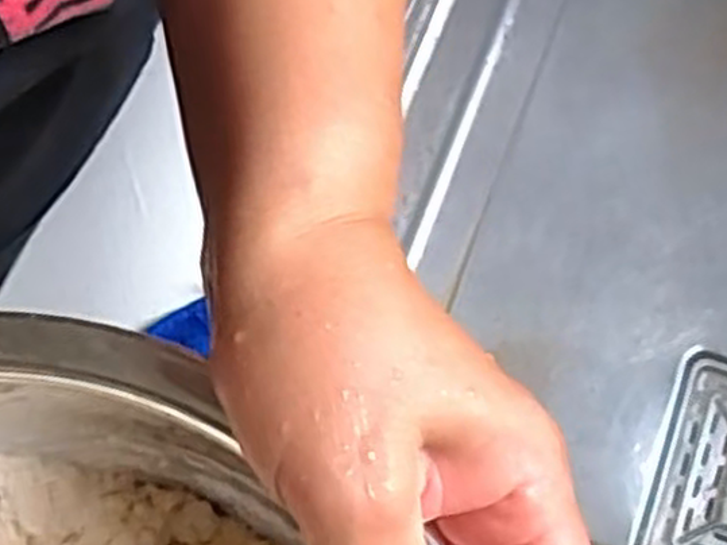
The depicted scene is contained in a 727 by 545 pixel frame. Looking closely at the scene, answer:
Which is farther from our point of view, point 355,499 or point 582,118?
point 582,118

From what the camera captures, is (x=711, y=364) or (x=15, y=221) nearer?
(x=15, y=221)

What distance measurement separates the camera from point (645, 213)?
58.8cm

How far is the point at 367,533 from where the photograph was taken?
0.20 metres

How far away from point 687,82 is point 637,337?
0.18 meters

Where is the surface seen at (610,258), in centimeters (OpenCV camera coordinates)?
(14.8, -0.8, 58.3)

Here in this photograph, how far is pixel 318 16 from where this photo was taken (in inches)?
9.31

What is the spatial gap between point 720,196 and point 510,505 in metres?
0.44

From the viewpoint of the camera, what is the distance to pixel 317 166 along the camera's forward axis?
22.4 cm

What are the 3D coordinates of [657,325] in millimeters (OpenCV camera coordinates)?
(173, 31, 571)

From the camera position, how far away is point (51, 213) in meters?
0.38

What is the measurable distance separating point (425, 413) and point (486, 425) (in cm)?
1.5

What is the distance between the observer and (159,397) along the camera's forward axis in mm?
241

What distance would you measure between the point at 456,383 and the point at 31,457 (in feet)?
0.49

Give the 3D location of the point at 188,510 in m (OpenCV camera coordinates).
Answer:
(-0.053, 0.072, 0.305)

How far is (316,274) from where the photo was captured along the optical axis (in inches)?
8.46

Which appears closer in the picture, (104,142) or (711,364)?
(104,142)

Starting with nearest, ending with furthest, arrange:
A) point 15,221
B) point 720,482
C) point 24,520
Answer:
point 24,520 < point 15,221 < point 720,482

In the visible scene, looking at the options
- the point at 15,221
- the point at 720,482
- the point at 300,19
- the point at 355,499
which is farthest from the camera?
the point at 720,482

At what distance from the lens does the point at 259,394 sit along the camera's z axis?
0.681 ft

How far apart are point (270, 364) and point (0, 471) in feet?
0.43

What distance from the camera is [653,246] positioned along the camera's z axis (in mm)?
584

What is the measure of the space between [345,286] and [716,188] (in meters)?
0.45
